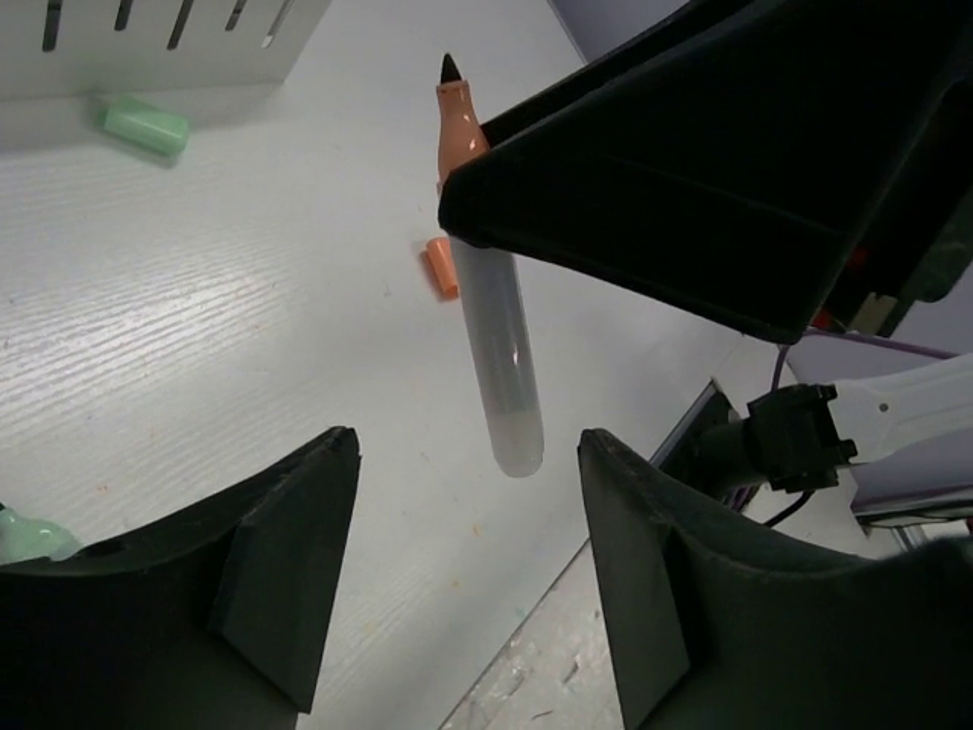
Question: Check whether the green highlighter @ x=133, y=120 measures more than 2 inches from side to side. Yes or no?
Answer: No.

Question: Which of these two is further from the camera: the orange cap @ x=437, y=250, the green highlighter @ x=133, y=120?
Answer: The orange cap.

